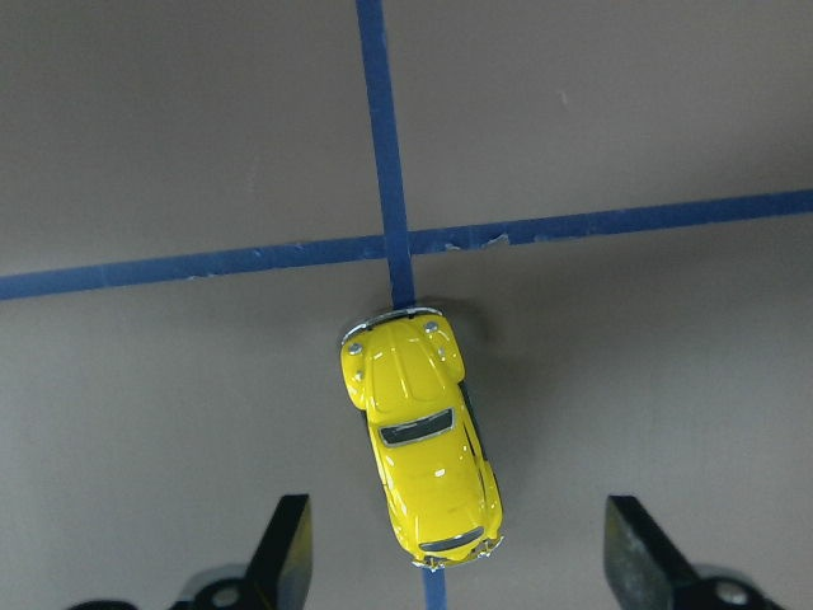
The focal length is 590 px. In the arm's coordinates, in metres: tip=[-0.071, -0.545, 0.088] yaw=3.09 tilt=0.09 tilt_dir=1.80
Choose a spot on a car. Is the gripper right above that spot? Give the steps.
Car: pixel (402, 361)
Spot straight below the gripper: (440, 440)
Offset right in the image ~ -0.013 m
Offset up in the image ~ 0.027 m
Image right, in the arm's axes = (cos(yaw), sin(yaw)) = (cos(3.09), sin(3.09)) = (-0.999, 0.052)
Image up, in the arm's axes = (-sin(yaw), cos(yaw)) = (-0.052, -0.999)
Move = offset right * image right + offset up * image up = -0.013 * (-0.999, 0.052) + 0.027 * (-0.052, -0.999) = (0.012, -0.028) m
New position = tip + move = (-0.071, -0.545) + (0.012, -0.028) = (-0.059, -0.573) m
Distance to move = sqrt(0.012**2 + (-0.028)**2) = 0.030 m
Lined up (within 0.02 m)? 0.030 >= 0.02, so no
